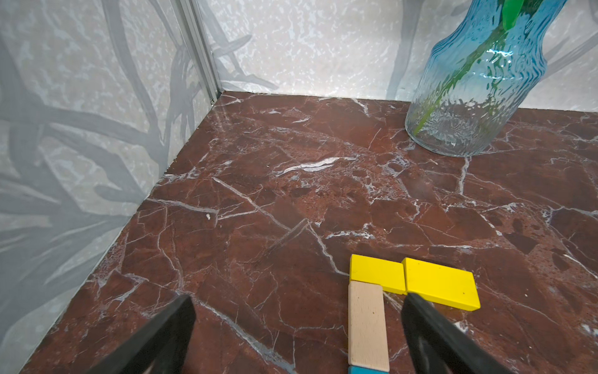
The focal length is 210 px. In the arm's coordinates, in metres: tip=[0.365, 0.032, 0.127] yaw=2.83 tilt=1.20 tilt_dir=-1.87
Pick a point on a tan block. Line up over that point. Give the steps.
Tan block: at (367, 323)
Spot straight below the gripper: (301, 343)
Gap right in the picture: about 0.055 m
Gap up in the picture: about 0.011 m
Picture right, in the arm's axes = (cos(yaw), sin(yaw)) = (cos(2.83), sin(2.83)) = (-0.952, 0.307)
Picture up, in the arm's axes = (-sin(yaw), cos(yaw)) = (-0.307, -0.952)
Move = gap right * picture right + gap up * picture up = 0.055 * (-0.952, 0.307) + 0.011 * (-0.307, -0.952) = (-0.056, 0.006) m
New position = tip + move = (0.365, 0.032) + (-0.056, 0.006) = (0.309, 0.038) m
Distance to move = sqrt((-0.056)^2 + 0.006^2) = 0.056 m
Lined up before moving (within 0.02 m)? 0.056 >= 0.02, so no
